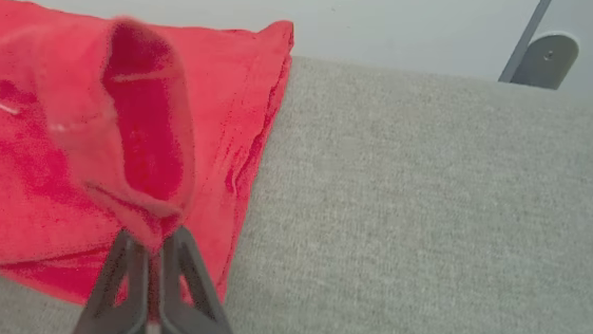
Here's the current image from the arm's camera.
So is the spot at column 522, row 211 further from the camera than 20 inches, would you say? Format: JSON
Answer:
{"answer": false}
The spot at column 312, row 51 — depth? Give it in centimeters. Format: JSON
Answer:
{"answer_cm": 51.1}
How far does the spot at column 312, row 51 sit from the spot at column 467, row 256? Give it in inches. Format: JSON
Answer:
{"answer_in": 12.6}
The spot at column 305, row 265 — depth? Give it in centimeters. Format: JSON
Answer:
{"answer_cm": 21.0}
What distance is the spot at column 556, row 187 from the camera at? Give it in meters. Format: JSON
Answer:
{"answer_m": 0.269}
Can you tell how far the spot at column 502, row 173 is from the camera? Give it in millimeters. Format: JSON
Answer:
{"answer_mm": 268}
